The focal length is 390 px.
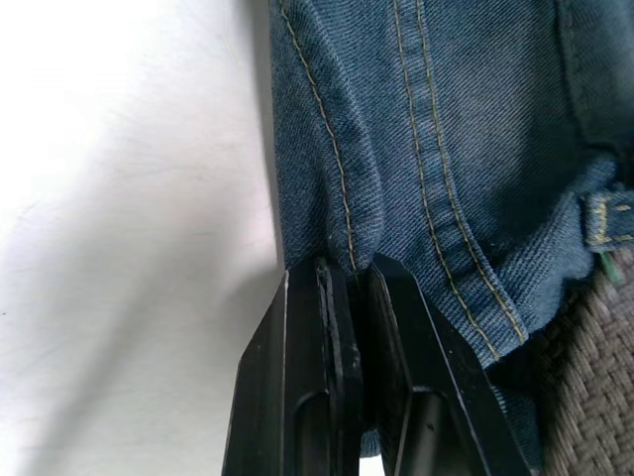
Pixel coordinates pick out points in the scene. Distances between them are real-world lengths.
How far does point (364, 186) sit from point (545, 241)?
5.1cm

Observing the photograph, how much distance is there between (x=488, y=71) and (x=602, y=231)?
0.06m

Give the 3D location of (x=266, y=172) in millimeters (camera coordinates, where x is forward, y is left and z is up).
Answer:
(108, 14, 17)

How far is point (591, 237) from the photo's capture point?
0.10 meters

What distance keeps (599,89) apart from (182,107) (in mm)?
136

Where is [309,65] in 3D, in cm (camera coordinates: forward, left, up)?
(8.6, 0.2, 3.8)

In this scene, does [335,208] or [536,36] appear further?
[536,36]

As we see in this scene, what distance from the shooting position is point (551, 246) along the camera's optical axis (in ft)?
0.32

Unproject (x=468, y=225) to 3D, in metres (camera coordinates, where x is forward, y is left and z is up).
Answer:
(0.103, -0.040, 0.002)

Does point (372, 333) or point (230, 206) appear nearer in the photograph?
point (372, 333)

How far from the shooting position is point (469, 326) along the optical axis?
90 millimetres

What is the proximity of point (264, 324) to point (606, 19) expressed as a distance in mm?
154

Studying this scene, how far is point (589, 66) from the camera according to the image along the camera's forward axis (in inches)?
5.17

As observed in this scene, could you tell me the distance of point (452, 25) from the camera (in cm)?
11.6

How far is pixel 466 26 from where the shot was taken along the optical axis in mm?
119

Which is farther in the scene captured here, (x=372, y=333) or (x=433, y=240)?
(x=433, y=240)

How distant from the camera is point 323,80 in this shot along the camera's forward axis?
0.282 ft

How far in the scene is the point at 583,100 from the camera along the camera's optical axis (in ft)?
0.43

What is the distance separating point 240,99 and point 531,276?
0.09 meters

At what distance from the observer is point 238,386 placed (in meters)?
0.06

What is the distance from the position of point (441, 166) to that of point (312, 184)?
41 mm
